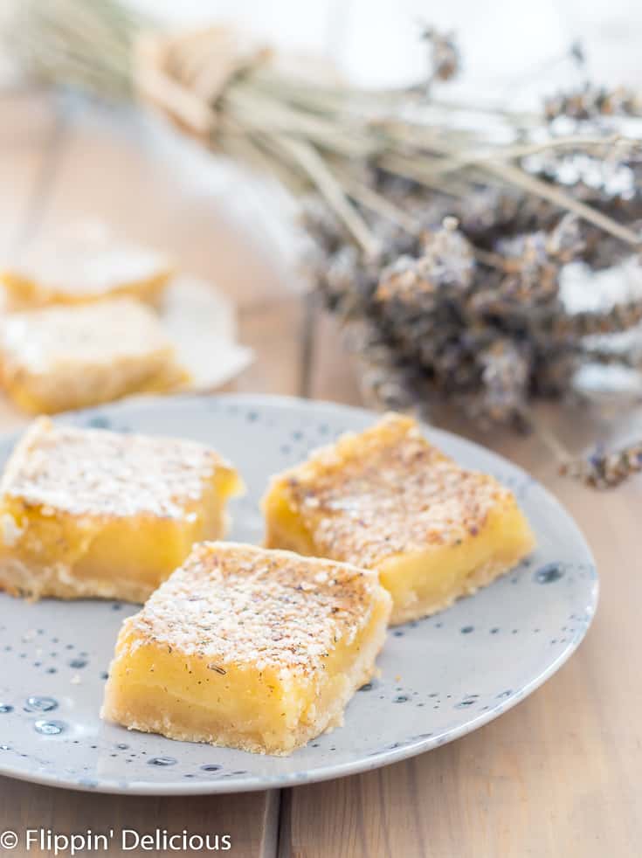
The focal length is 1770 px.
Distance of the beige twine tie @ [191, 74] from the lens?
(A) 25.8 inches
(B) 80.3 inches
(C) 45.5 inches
A
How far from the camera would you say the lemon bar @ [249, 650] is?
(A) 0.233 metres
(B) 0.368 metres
B
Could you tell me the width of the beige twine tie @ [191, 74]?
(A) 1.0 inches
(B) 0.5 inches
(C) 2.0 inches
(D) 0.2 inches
C
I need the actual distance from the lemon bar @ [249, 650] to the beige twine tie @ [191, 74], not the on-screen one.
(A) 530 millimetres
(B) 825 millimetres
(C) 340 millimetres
C
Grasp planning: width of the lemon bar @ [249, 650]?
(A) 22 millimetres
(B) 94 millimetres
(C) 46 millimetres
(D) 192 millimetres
C
